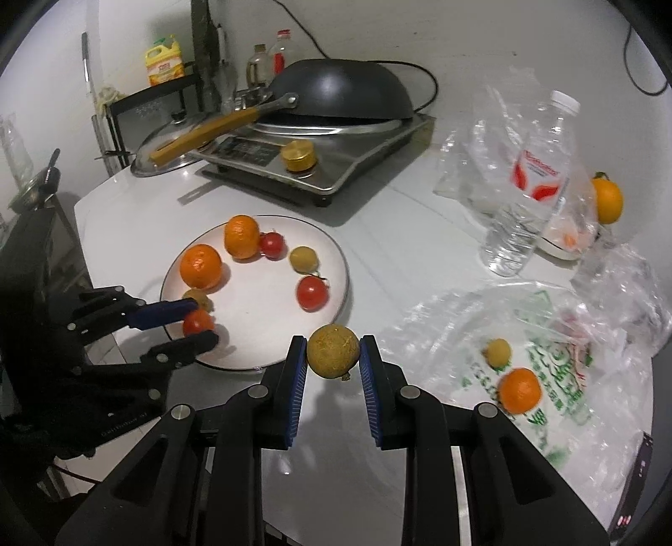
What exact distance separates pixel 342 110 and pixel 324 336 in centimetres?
36.5

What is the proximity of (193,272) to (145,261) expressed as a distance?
0.132m

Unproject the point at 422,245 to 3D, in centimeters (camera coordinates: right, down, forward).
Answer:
(10.9, -3.6, 29.8)

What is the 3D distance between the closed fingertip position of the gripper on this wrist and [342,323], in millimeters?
97

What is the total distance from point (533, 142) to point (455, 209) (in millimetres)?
192

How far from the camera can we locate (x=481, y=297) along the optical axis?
0.175 meters

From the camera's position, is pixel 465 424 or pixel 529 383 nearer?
pixel 465 424

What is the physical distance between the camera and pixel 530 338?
7.89 inches

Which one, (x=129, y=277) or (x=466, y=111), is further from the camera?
(x=466, y=111)

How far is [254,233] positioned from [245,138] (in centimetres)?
19.7

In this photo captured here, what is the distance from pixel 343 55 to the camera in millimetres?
498

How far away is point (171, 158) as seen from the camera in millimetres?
276

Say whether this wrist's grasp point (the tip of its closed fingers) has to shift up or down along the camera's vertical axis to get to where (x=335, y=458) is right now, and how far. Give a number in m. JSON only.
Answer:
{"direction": "down", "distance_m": 0.093}

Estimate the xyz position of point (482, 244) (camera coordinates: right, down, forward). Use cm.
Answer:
(18.9, -3.8, 28.5)

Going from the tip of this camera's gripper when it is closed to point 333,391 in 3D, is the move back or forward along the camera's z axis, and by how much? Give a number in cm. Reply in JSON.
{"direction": "forward", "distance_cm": 5.5}

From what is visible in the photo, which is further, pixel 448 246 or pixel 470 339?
pixel 448 246

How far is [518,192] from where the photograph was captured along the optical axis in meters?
0.203

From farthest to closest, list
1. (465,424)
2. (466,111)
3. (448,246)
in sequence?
1. (466,111)
2. (448,246)
3. (465,424)

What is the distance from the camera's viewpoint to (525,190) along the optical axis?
0.638 feet

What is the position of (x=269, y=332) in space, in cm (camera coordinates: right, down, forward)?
(-5.4, 4.8, 21.1)

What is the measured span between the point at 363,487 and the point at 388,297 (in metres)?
0.172

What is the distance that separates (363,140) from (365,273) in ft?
0.620

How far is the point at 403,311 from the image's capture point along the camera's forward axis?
236 millimetres

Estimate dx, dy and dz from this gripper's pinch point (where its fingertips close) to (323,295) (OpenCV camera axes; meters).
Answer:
(-0.008, -0.019, 0.087)

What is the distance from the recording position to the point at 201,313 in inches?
7.13

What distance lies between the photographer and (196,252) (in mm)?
216

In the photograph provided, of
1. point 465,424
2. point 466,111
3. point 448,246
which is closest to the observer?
point 465,424
